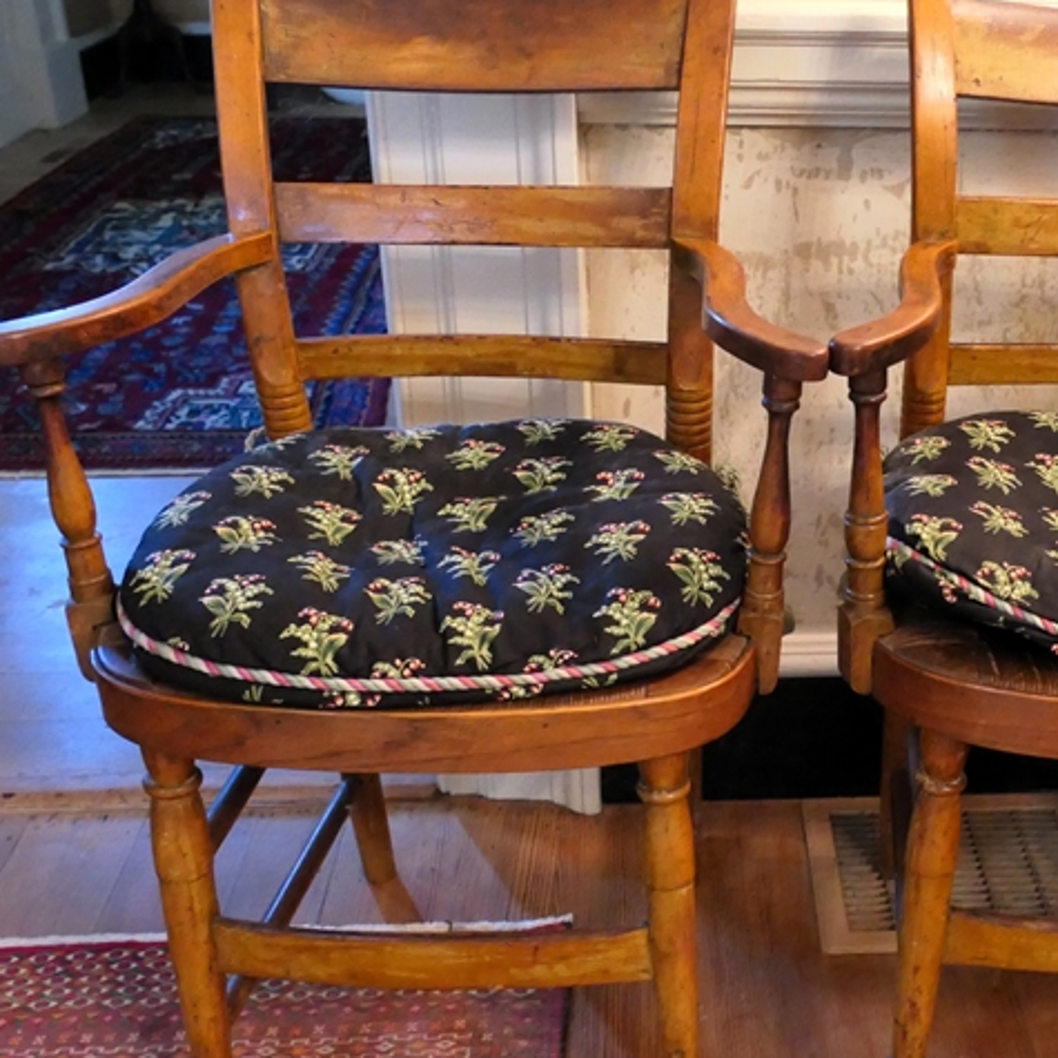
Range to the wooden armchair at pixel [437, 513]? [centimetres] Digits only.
159.0

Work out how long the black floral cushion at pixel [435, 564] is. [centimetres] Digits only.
42.8

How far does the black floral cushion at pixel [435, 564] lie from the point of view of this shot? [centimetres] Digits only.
150.8

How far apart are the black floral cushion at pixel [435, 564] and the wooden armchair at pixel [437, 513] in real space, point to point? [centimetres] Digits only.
9.1

